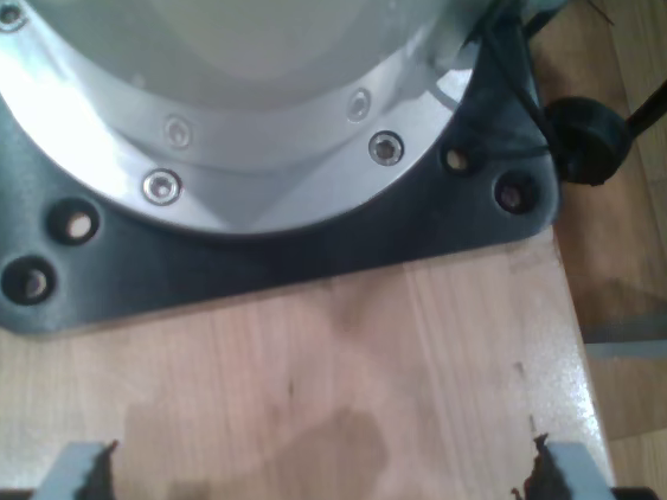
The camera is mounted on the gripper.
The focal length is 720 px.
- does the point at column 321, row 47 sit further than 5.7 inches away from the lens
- No.
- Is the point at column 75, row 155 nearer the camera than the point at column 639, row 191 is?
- Yes.
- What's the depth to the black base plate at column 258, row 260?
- 6.4 inches.
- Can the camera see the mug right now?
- No.
